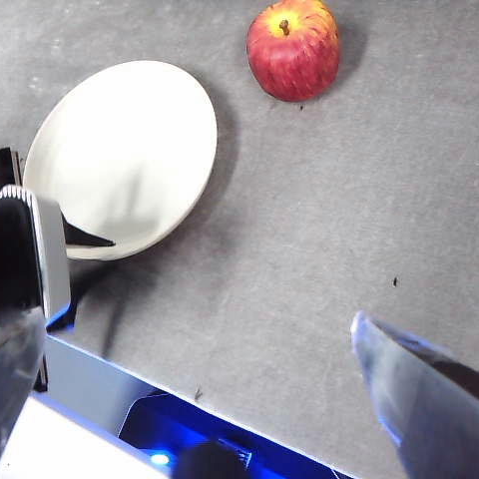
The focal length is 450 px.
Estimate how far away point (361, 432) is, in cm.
28.8
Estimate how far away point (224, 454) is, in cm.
11.0
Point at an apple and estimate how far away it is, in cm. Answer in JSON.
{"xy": [293, 48], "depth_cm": 32.8}
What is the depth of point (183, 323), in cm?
35.7
